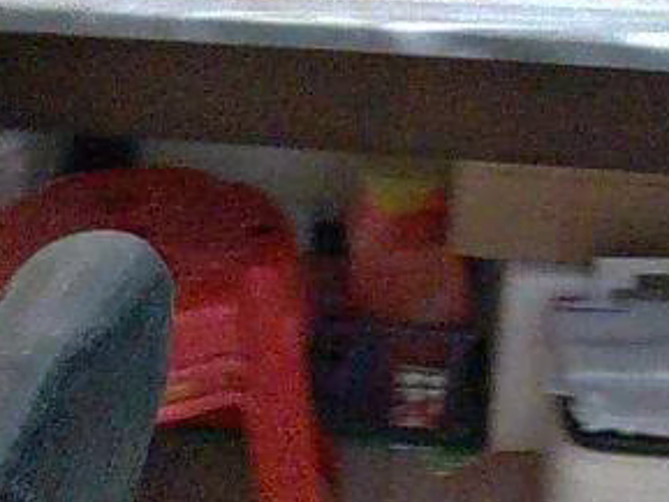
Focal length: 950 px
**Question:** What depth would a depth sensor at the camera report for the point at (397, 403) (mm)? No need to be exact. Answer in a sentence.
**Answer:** The z-distance from the camera to the point at (397, 403) is 1262 millimetres.

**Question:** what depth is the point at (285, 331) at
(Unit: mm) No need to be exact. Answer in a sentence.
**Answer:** The point at (285, 331) has a depth from the camera of 821 millimetres.

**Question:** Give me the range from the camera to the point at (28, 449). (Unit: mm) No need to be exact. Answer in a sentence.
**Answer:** The distance from the camera to the point at (28, 449) is 69 millimetres.

